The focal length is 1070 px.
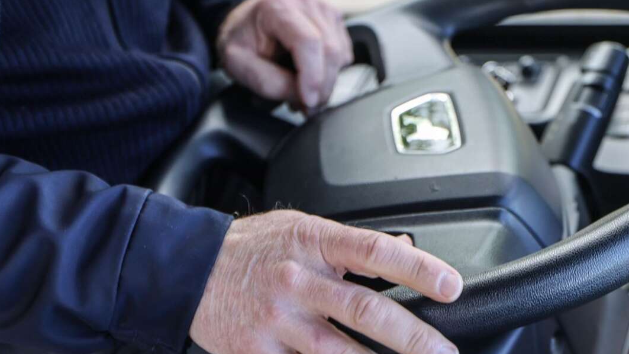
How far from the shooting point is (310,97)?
918mm

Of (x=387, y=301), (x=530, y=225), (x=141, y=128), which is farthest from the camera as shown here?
(x=141, y=128)

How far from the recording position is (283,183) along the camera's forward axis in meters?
0.84

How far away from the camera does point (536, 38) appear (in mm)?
1262

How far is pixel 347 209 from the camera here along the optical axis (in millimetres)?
767

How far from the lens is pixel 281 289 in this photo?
613mm

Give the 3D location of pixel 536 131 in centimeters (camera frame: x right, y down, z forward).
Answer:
(22, -5, 105)

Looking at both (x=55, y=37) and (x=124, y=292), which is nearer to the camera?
(x=124, y=292)

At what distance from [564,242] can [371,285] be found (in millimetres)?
148

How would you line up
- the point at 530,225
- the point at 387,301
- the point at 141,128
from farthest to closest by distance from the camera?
the point at 141,128, the point at 530,225, the point at 387,301

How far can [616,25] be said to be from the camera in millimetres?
1214

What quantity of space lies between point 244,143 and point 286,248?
298 millimetres

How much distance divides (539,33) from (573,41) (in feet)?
0.14

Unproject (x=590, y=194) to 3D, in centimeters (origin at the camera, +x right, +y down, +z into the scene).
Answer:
(24, 2, 91)

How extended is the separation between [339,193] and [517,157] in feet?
0.43

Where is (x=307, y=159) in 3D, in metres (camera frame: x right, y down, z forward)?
(-0.01, -0.01, 0.83)

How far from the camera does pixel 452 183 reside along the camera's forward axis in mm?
743

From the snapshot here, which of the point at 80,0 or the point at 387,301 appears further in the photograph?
the point at 80,0

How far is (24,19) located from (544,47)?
0.67 metres

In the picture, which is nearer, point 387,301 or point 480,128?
point 387,301

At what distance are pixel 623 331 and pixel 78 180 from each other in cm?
45

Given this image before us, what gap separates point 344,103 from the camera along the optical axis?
2.90 ft

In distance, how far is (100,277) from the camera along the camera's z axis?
25.4 inches
